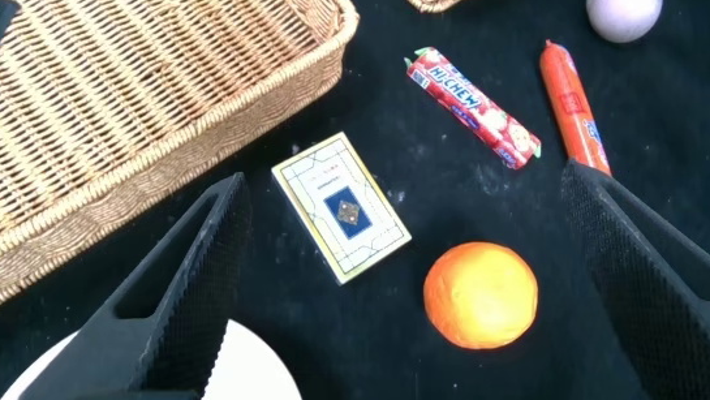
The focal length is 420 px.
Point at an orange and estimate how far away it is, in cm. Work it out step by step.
Position in the image: (482, 296)
Edge pixels: (424, 295), (538, 295)
Span in the image = 538 - 424 = 114 px
Physical span ≈ 7.2 cm
Distance = focal length × physical span / span in the image = 420 × 7.2 / 114 = 26.5 cm
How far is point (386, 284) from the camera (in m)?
0.307
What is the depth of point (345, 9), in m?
0.286
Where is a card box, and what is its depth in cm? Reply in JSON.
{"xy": [341, 206], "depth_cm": 29.9}
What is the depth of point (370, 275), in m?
0.306
